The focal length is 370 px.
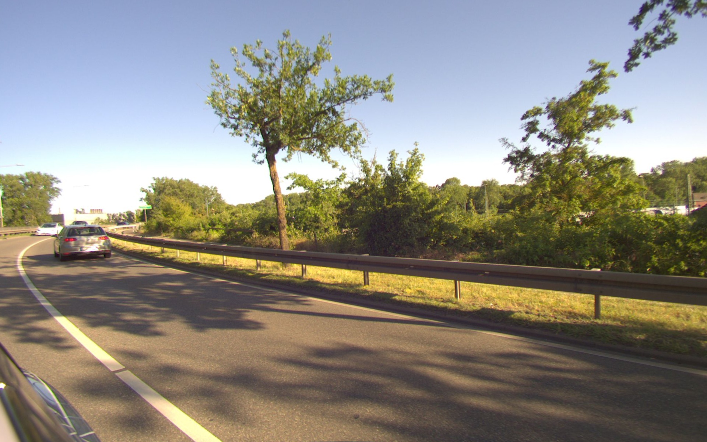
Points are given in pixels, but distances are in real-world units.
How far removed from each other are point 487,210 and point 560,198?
4230mm

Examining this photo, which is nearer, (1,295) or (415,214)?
(1,295)

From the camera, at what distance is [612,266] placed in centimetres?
759

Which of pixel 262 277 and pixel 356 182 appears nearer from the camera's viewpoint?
pixel 262 277

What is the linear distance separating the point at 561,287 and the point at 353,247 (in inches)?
394

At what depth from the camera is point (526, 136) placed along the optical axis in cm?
1448

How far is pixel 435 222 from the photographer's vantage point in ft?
38.5

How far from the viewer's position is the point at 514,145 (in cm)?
1445

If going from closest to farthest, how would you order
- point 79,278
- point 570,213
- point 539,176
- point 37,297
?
1. point 37,297
2. point 79,278
3. point 570,213
4. point 539,176

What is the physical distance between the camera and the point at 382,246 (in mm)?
11813

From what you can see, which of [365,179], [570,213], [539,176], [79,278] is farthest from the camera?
[365,179]

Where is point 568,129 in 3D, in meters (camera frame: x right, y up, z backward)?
(7.91, 3.15, -13.18)

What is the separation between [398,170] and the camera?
37.9 ft

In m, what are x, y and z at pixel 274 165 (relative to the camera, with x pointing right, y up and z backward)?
(-2.09, 1.49, -10.39)

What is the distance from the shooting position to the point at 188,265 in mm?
12072

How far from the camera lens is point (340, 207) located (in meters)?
17.5

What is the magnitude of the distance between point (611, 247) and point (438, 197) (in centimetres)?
482

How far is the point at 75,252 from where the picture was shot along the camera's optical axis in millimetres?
13632

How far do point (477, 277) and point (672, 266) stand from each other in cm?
464

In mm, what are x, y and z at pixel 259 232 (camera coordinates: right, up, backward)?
(-4328, -632, -17914)

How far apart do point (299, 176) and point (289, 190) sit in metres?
0.86

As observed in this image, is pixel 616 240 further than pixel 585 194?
No

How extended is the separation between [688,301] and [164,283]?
10304 millimetres
